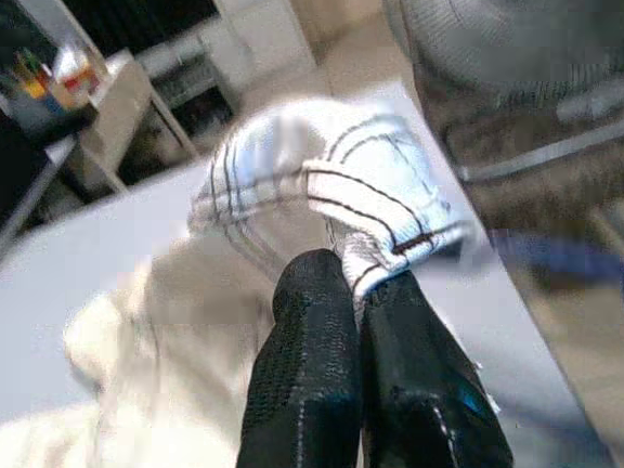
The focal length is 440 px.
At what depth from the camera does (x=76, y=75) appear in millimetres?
1179

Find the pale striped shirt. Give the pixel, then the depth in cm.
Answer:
(319, 195), 9.6 cm

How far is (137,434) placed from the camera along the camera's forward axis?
27.5 centimetres

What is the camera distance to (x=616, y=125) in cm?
77.9

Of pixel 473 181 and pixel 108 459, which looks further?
pixel 473 181

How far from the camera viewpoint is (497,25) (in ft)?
2.283

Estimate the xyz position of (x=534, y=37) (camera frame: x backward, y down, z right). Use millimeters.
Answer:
(-702, -314, 355)

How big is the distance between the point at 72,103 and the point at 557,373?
1.189 meters

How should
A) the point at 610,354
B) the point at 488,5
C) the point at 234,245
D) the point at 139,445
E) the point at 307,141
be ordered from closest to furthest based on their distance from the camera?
1. the point at 307,141
2. the point at 234,245
3. the point at 139,445
4. the point at 488,5
5. the point at 610,354

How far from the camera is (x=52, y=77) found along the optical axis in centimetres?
110.6

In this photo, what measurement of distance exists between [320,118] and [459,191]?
1.102ft

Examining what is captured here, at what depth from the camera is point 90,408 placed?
1.066 ft

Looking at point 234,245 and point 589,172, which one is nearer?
point 234,245

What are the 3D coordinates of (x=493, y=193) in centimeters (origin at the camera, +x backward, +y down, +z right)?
(-81.0, -7.4, 33.4)

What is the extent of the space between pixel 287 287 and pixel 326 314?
0.010 m

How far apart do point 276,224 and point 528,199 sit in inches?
30.72

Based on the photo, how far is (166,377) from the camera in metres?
0.296

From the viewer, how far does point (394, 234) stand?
8.0 centimetres
